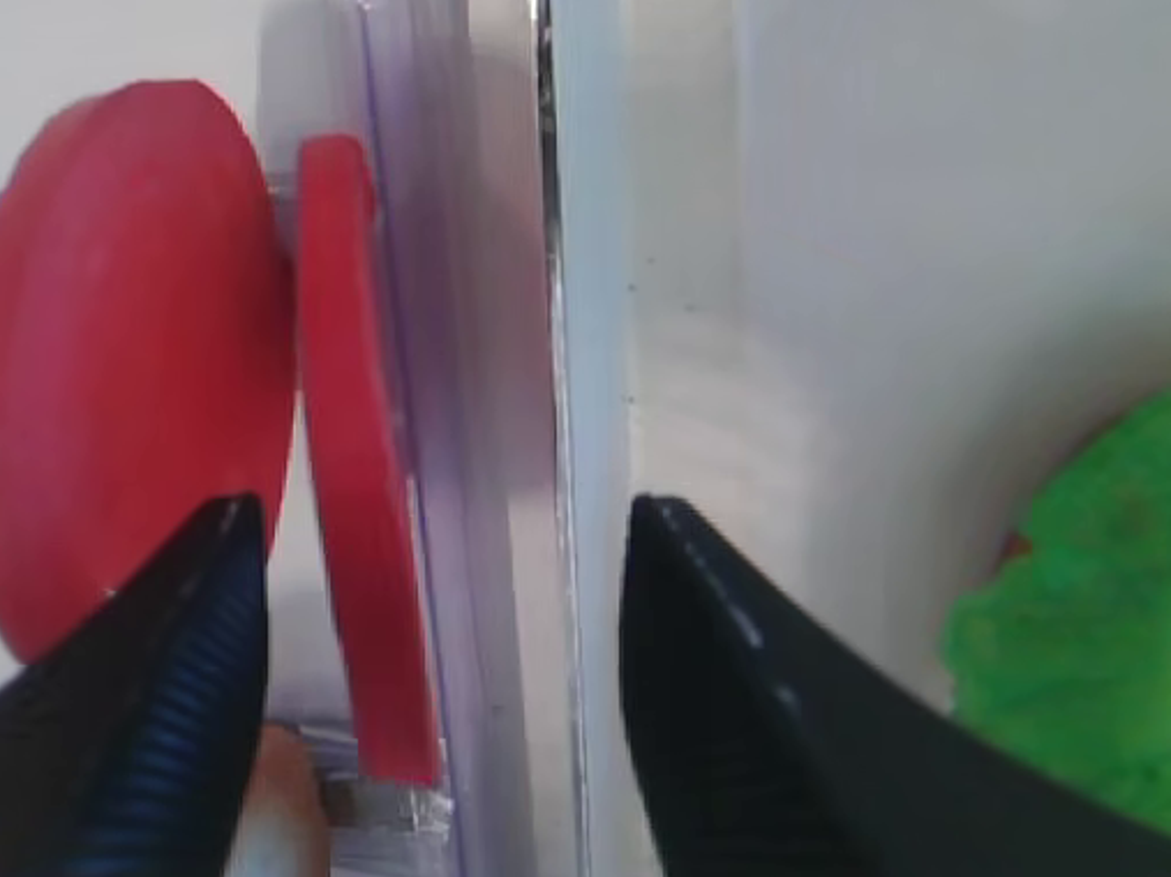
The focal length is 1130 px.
### In the real world, how long is the thinner tomato slice seen at (363,538) in inches? Tell me briefly.
I'd put the thinner tomato slice seen at (363,538) at 3.0 inches.

### Work out how far the thinner tomato slice seen at (363,538) is from the camera's viewpoint. Answer in inches. Tell me briefly.
It's 4.6 inches away.

### Please report the distance between the lens and the wider slice seen at (123,402). Answer in inches. Tell me briefly.
The wider slice seen at (123,402) sits about 5.1 inches away.

